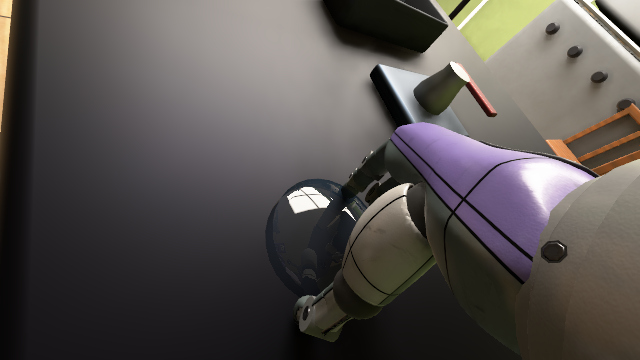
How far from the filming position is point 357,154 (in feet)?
0.84

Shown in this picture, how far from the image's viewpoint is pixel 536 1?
340.6cm

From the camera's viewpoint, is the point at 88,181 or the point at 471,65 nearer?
the point at 88,181

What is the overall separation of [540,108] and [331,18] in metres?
2.71

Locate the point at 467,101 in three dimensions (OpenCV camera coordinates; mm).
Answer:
(277, -148, 488)

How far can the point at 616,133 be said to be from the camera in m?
1.92

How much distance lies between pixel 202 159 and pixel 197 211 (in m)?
0.04

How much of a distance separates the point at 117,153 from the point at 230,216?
0.239ft

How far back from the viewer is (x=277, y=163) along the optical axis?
202mm

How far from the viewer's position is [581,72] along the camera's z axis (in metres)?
2.04

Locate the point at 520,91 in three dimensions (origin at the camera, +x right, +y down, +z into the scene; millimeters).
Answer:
(1825, -806, 2364)

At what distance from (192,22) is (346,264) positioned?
0.824 feet

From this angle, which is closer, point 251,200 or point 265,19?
point 251,200

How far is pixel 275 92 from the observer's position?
0.24 meters

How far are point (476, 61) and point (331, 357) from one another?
77.5 cm

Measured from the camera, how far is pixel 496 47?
3.81m

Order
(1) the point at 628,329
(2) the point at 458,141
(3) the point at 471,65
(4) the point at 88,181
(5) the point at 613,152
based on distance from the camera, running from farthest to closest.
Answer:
(5) the point at 613,152 → (3) the point at 471,65 → (4) the point at 88,181 → (2) the point at 458,141 → (1) the point at 628,329

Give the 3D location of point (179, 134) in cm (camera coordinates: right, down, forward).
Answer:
(-9.4, -3.1, 17.4)

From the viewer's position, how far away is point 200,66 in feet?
0.70

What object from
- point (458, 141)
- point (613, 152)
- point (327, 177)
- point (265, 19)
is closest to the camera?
point (458, 141)

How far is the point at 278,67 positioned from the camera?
261mm

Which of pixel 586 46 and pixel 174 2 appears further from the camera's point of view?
pixel 586 46

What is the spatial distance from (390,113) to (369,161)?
179 mm
